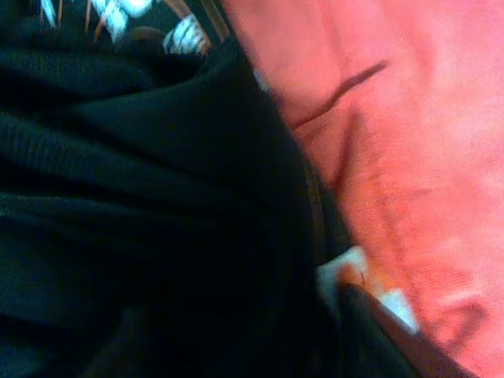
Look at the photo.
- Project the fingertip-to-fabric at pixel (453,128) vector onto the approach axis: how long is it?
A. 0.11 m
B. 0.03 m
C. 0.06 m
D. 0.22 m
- C
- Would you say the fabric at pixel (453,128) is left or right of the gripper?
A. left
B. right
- B
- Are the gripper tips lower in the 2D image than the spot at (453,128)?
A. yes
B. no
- A
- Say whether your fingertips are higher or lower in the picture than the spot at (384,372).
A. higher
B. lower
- A
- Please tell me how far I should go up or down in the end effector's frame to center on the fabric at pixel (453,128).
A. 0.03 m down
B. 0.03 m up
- B
